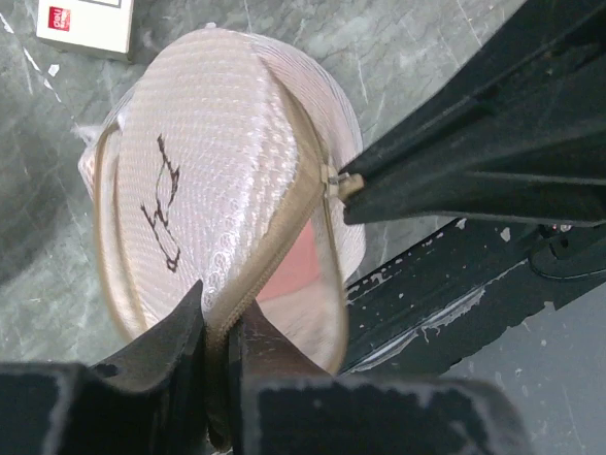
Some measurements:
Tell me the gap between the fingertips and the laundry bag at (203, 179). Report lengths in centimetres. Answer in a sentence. The Euclidean distance from the gripper fingertips to the laundry bag at (203, 179) is 3.6 centimetres.
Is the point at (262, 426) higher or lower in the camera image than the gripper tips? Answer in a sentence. In the camera image, the point at (262, 426) appears lower than the gripper tips.
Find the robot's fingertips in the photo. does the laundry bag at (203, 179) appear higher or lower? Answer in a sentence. The laundry bag at (203, 179) is higher in the photo.
